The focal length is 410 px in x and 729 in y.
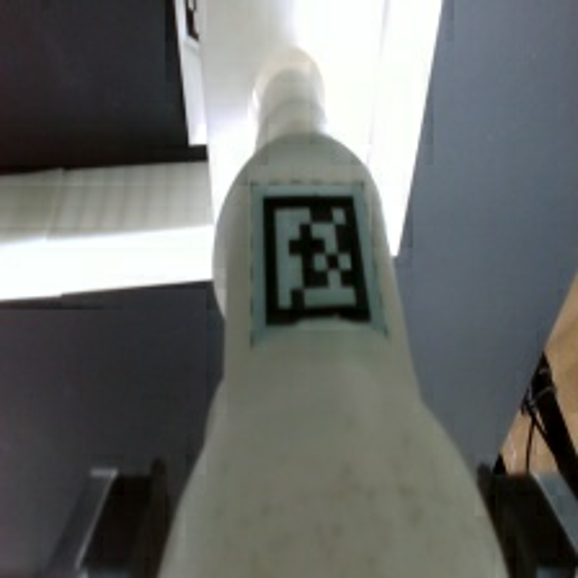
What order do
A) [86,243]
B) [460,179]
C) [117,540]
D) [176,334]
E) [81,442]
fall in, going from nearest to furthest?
[117,540]
[86,243]
[460,179]
[176,334]
[81,442]

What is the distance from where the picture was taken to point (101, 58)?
188mm

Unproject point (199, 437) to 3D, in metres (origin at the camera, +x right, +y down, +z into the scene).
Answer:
(-0.072, 0.067, 0.316)

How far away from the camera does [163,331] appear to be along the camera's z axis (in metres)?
0.27

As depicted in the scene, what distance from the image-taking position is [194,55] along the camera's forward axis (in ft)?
0.60

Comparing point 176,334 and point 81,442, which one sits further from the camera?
point 81,442

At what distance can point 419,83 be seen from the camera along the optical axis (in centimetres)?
17.7

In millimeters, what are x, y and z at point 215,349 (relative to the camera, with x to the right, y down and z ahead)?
(-53, 25, 278)

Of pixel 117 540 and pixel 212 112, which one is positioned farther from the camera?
pixel 212 112

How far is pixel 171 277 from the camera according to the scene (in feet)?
0.67

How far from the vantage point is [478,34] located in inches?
8.07

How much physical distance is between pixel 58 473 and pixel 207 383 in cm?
12.9

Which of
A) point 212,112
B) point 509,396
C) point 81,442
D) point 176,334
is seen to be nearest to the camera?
point 212,112

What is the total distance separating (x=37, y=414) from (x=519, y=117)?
32.6 centimetres

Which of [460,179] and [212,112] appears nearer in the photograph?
[212,112]

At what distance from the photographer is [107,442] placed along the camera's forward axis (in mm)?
306

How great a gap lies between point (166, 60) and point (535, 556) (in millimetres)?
179

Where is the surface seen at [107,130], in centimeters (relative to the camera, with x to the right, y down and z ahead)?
(-9.2, -4.3, 20.3)

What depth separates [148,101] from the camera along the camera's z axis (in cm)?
19.9

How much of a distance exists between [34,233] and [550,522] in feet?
0.68

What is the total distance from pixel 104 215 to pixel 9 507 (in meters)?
0.22

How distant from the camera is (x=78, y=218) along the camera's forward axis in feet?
0.64

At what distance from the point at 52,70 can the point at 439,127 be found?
7.67 inches
